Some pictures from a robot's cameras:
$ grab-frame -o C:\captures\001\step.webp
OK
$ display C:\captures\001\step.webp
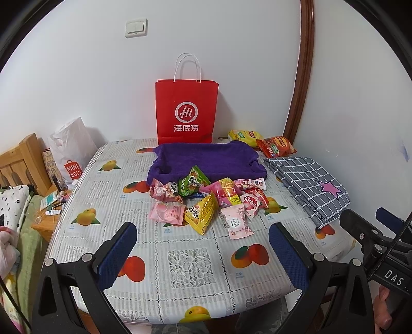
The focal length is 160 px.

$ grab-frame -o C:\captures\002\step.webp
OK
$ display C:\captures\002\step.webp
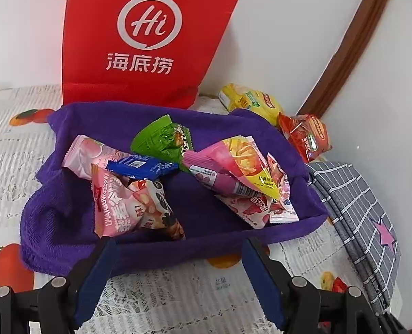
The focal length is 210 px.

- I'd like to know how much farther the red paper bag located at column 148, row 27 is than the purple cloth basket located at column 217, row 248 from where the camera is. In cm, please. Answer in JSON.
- {"answer_cm": 5.0}
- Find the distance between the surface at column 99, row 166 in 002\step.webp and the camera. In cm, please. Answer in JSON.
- {"answer_cm": 19.4}
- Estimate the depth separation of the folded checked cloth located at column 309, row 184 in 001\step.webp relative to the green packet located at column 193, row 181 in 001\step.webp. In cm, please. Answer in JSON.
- {"answer_cm": 7.4}
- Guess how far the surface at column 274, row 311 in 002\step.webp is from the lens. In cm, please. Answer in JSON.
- {"answer_cm": 6.5}
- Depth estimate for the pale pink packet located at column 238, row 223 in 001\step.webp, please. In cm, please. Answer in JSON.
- {"answer_cm": 32.4}
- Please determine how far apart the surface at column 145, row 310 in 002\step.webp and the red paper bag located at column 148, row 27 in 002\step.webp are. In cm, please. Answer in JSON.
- {"answer_cm": 31.9}
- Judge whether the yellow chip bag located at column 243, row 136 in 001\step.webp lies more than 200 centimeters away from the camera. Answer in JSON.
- {"answer": false}
